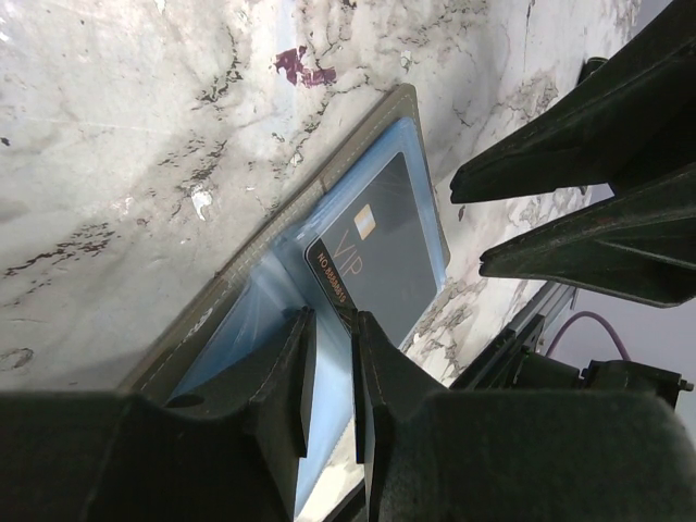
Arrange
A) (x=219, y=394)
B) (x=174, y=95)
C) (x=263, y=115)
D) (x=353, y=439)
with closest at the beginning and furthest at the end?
1. (x=219, y=394)
2. (x=174, y=95)
3. (x=263, y=115)
4. (x=353, y=439)

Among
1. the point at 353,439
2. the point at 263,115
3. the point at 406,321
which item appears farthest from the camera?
the point at 353,439

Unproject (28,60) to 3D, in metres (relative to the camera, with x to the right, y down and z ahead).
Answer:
(-0.057, -0.036, 0.075)

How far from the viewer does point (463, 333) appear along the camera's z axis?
312 mm

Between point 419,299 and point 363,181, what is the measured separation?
77 millimetres

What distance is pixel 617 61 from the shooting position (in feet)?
0.473

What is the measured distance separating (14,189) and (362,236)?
0.098m

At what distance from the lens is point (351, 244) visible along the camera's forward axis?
0.483 feet

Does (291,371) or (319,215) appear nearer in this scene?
(291,371)

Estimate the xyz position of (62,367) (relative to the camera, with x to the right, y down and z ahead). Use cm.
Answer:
(-6.4, 2.2, 9.3)

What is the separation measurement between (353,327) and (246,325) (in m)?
0.037

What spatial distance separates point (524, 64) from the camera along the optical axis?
0.262 meters

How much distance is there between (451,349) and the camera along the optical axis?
11.81 inches

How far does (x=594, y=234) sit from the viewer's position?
5.24 inches

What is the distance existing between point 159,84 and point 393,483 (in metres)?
0.092

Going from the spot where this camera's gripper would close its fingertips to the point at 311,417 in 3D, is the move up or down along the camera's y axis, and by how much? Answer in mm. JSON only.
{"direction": "down", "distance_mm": 39}

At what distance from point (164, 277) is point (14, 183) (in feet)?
0.125

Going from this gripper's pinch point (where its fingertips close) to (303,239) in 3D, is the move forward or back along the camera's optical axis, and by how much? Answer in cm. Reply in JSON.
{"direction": "back", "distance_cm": 1.8}

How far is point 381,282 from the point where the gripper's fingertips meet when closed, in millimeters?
30

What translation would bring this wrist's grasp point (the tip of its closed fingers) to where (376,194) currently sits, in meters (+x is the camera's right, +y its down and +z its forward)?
(0.016, -0.044, 0.002)

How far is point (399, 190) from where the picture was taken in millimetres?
161

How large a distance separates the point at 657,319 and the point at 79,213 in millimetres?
749

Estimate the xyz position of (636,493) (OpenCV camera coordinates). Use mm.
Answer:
(20, 16, 29)

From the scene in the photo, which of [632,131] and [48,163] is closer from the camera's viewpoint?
[48,163]

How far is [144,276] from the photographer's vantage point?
103 mm

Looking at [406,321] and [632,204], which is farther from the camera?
[406,321]

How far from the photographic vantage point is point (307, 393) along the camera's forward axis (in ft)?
0.451
